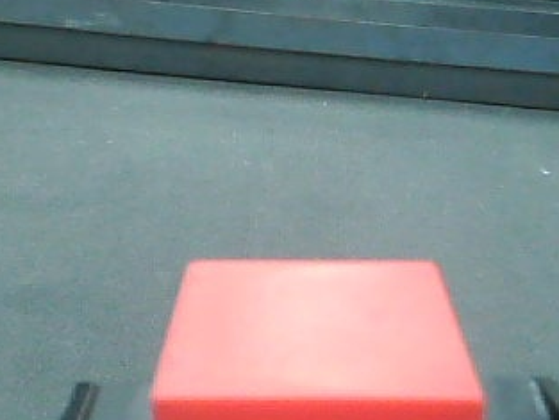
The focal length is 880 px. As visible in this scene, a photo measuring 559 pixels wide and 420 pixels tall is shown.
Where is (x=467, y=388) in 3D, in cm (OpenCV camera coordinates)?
(2.0, 1.9, 9.4)

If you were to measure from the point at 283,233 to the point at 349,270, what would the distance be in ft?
1.801

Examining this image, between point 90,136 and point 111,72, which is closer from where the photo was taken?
point 90,136

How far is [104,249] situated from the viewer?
24.42 inches

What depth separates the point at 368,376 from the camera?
0.293ft

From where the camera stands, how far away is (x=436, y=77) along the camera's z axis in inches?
37.42

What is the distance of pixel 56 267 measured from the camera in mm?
594

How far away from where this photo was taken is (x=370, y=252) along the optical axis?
64.2 cm

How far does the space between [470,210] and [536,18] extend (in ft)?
1.819

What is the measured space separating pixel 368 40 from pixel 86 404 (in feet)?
2.819

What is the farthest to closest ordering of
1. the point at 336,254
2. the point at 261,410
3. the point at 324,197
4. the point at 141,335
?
the point at 324,197 → the point at 336,254 → the point at 141,335 → the point at 261,410

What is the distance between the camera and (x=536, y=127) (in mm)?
899

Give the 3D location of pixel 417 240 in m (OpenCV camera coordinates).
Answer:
(0.104, 0.023, 0.664)

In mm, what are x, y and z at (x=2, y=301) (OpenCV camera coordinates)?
(-171, 56, 555)

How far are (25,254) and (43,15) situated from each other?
1.410ft

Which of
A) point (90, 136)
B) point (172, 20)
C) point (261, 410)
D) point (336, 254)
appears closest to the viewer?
point (261, 410)

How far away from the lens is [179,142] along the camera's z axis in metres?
0.807

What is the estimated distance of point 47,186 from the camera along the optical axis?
2.310ft

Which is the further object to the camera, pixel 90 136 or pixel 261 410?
pixel 90 136

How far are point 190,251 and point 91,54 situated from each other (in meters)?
0.421

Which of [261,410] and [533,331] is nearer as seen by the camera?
[261,410]

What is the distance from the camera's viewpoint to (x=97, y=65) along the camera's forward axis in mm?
974

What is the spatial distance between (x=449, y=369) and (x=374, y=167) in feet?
2.285
